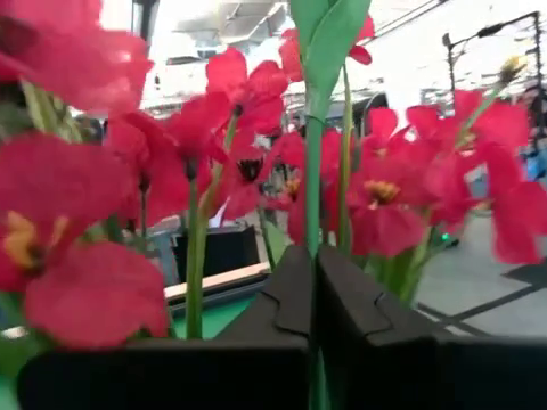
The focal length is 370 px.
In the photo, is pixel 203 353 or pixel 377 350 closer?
pixel 203 353

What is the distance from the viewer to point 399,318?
2.53 inches

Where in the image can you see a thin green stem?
[315,216]

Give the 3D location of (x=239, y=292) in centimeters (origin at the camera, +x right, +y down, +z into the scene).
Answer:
(-5.9, 15.4, 65.5)

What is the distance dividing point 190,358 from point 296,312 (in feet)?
0.114

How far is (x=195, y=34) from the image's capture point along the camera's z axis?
475.7cm

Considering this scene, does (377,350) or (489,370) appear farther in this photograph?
(377,350)

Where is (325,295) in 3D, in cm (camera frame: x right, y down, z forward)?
(1.2, 2.1, 8.6)

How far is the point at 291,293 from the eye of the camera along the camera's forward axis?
0.243 ft

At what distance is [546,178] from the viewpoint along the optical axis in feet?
9.693

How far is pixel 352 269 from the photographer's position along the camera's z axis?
0.087 m

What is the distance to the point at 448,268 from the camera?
274.5cm

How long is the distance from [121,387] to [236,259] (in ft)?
8.399

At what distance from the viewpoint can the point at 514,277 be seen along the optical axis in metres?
2.412

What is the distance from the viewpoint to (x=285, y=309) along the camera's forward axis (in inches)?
2.66

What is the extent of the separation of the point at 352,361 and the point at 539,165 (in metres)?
3.585
